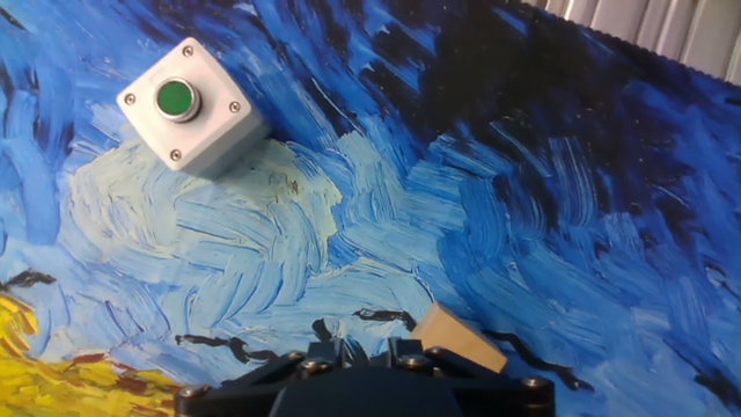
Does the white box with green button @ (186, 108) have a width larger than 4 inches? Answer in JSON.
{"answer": false}

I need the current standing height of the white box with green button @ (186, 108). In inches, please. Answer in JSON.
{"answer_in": 3.3}

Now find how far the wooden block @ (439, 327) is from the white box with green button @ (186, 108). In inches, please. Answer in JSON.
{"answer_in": 9.0}

